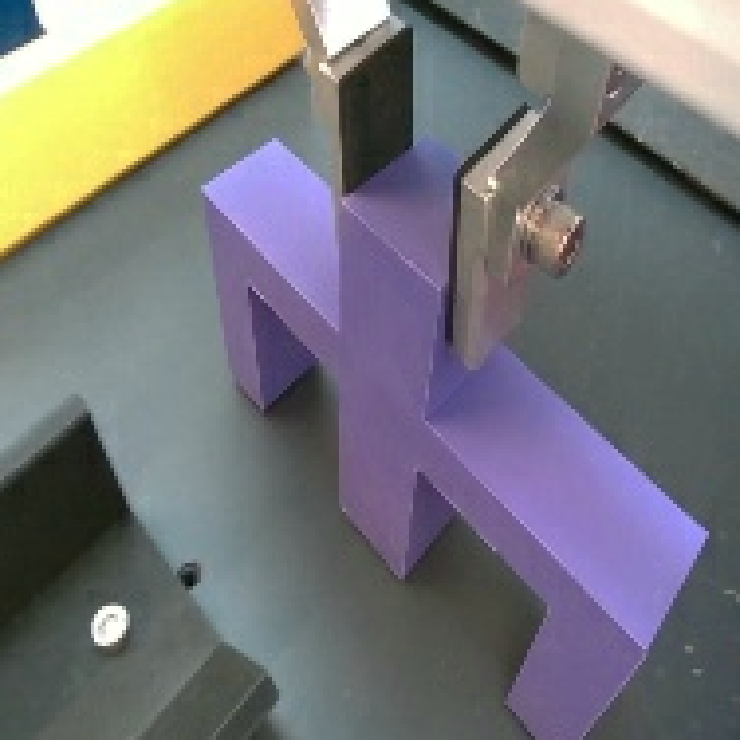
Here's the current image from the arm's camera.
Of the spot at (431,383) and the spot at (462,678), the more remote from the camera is the spot at (462,678).
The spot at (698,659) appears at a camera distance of 19.4 cm.
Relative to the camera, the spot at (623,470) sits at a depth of 14.8 cm.
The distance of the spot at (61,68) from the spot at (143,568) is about 16.2 cm.
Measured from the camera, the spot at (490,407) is 15.7 cm away.
